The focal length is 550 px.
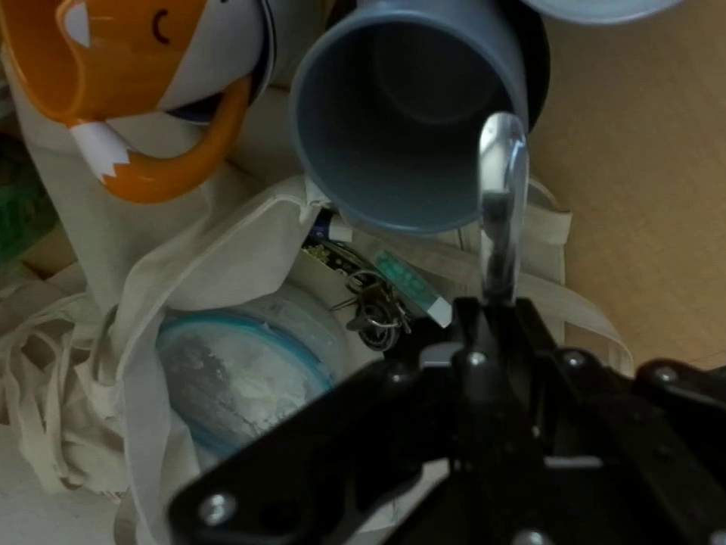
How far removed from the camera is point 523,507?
0.242 ft

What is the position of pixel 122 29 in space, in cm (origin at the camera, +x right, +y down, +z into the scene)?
(-8.6, -8.7, 20.4)

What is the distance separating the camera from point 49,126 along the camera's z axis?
0.372m

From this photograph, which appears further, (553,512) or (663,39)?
(663,39)

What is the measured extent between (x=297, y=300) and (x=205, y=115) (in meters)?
0.185

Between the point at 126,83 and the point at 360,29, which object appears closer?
the point at 360,29

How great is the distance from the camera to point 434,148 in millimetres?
276

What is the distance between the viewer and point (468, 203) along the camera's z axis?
9.12 inches

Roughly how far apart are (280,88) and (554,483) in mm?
316

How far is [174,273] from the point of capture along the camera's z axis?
1.049 feet

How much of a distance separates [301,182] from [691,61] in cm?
22.4

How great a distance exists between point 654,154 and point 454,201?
0.559ft

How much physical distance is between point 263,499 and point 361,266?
343 mm

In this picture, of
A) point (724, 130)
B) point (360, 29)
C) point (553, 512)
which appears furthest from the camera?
point (724, 130)

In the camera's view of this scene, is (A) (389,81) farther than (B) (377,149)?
Yes

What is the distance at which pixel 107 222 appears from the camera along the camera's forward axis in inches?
17.33

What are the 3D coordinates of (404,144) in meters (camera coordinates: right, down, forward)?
(0.021, -0.064, 0.276)

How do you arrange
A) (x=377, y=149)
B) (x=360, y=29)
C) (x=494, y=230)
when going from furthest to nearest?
(x=377, y=149) > (x=360, y=29) > (x=494, y=230)

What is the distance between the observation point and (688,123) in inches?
12.34

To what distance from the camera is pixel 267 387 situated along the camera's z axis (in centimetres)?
43.7

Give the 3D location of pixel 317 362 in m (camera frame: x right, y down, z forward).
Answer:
(-0.033, 0.065, 0.400)

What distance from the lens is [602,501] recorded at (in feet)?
0.280

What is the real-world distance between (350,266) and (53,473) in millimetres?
336
